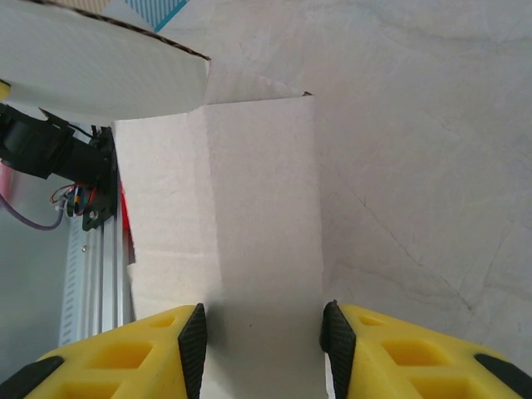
The arm's lateral step to align the jaws with the paper box at (214,137) is 0.013m left.
From the lens, the paper box at (214,137) is about 0.081m away.
From the wrist cam's viewpoint, getting the tool on the paper box at (214,137) means going up.
